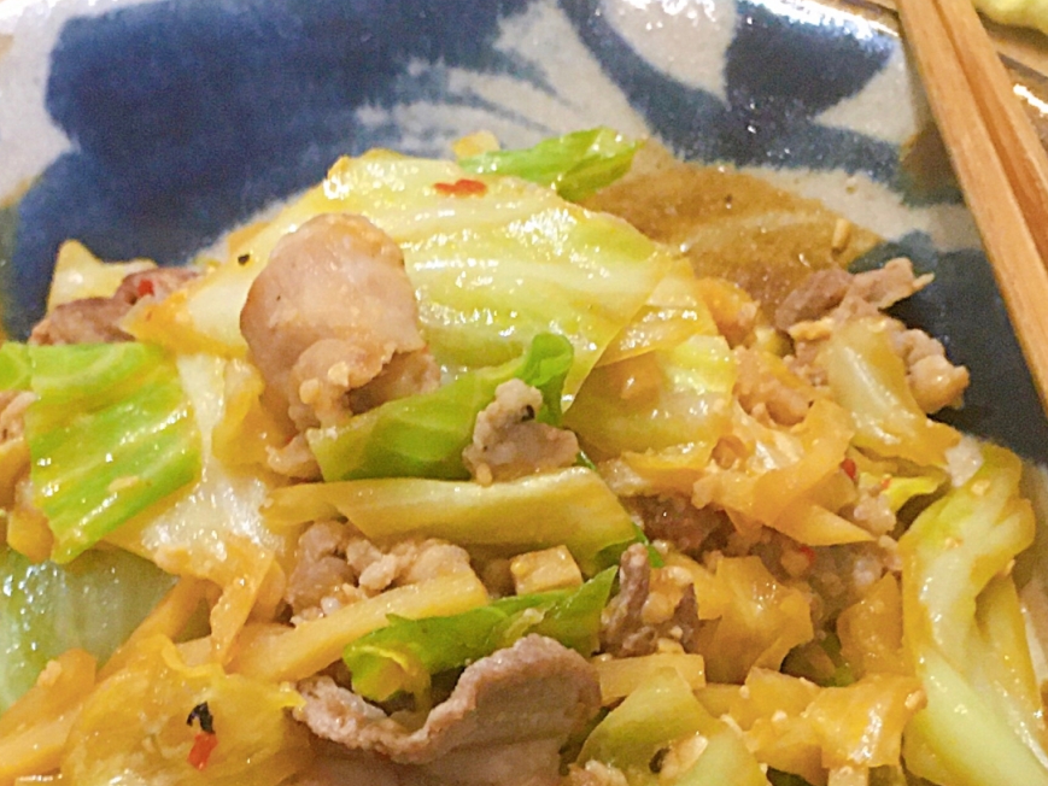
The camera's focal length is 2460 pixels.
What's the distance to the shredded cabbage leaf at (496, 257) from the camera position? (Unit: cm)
It's about 29.8cm away.
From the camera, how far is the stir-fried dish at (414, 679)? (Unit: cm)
Roughly 27.5cm.
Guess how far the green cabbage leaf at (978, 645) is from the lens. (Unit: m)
Roughly 0.305m from the viewpoint.
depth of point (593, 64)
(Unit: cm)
34.6cm from the camera.
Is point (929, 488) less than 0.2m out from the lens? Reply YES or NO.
NO.
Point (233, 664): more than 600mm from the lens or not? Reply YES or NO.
NO.
